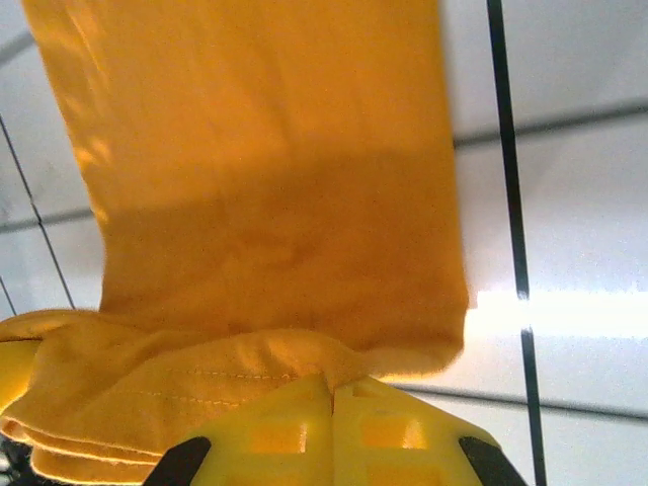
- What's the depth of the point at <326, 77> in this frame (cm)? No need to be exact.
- 14 cm
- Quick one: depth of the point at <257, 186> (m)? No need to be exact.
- 0.16 m
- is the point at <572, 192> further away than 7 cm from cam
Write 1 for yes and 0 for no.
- 1
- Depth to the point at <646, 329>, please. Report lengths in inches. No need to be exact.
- 5 in
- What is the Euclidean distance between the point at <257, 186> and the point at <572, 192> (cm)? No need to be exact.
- 11 cm
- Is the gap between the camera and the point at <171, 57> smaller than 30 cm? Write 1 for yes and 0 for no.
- 1
